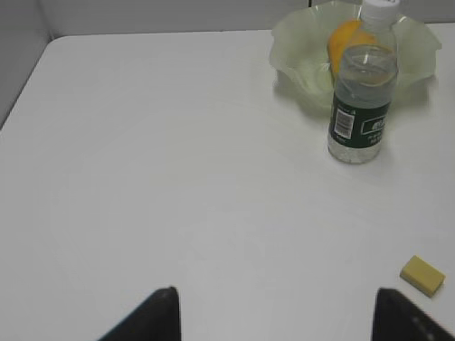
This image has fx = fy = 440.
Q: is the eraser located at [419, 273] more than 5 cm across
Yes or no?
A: No.
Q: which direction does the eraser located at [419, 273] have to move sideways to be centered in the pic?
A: Left.
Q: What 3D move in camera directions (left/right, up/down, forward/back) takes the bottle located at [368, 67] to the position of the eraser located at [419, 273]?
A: 3.7 cm to the right, then 18.4 cm down, then 2.6 cm back.
